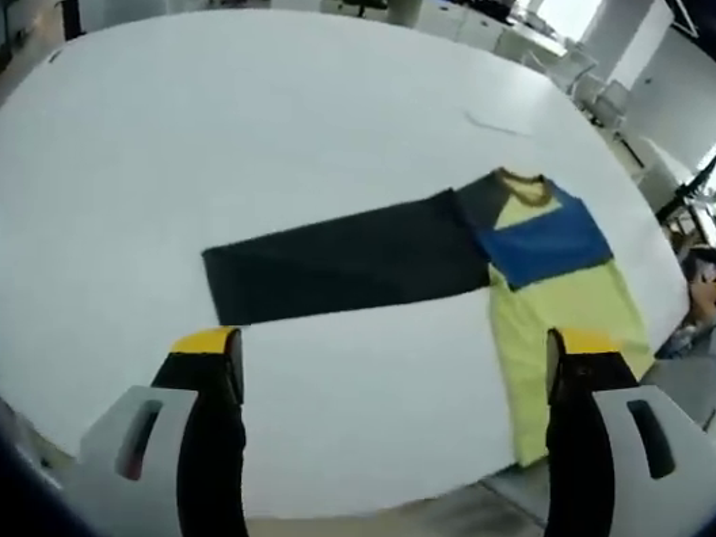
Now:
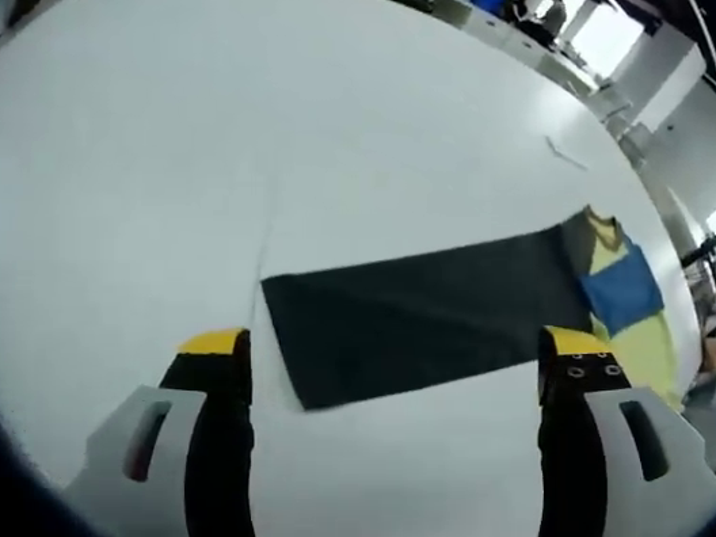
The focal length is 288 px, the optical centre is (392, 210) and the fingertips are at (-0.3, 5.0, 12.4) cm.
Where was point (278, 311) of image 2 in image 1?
[214, 276]
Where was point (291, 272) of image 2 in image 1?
[223, 244]
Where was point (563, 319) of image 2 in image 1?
[466, 271]
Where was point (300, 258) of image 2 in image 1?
[231, 230]
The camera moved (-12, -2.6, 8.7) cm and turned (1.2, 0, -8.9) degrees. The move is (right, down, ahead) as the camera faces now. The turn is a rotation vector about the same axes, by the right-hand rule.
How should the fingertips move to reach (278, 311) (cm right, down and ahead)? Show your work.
In image 1: (214, 276)
Lens distortion: too large to triangulate
Estimated depth ≈ 15.9 cm
Right of the camera ≈ -7.0 cm
Down from the camera ≈ 6.2 cm
From the fingertips = (right, down, depth) - fingertips = (-7.0, 6.2, 15.9) - (-0.3, 5.0, 12.4) = (-6.7, 1.2, 3.5) cm
Between the fingers? no
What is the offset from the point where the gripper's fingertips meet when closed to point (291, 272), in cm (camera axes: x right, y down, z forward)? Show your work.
In image 1: (223, 244)
Lens distortion: too large to triangulate
Estimated depth ≈ 17.9 cm
Right of the camera ≈ -6.7 cm
Down from the camera ≈ 4.1 cm
From the fingertips = (right, down, depth) - fingertips = (-6.7, 4.1, 17.9) - (-0.3, 5.0, 12.4) = (-6.4, -0.9, 5.5) cm
Between the fingers? no
